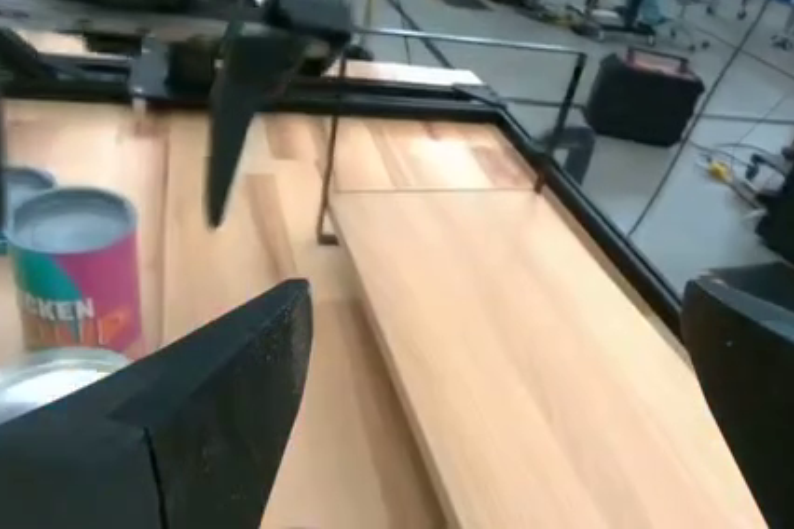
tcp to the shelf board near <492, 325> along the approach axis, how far 10 inches
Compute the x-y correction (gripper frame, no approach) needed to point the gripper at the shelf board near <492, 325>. right: 1 inch, down: 6 inches
